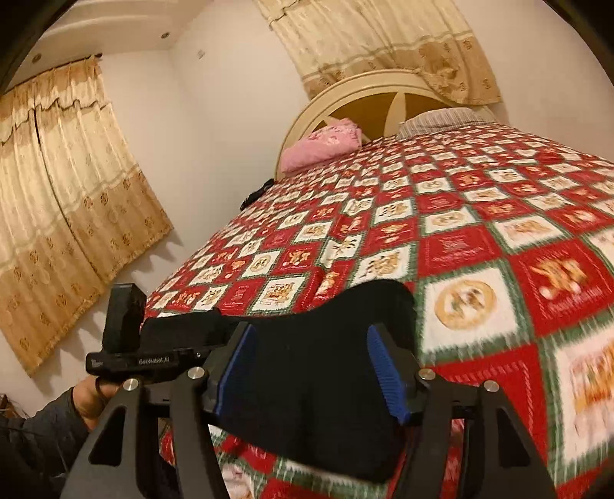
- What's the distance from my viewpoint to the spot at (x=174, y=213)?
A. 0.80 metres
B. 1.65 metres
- B.
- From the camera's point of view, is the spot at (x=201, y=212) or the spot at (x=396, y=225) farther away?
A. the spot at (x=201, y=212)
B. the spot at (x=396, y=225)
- A.
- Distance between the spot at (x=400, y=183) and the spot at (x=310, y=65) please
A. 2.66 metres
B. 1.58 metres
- B.
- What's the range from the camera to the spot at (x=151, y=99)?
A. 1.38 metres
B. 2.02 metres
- A.
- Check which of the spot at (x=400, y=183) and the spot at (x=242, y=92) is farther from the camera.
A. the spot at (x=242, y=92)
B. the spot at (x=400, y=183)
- A.
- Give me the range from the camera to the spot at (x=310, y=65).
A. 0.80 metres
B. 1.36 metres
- B.
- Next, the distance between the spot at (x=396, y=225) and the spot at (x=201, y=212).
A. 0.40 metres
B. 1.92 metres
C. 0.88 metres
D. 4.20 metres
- B.
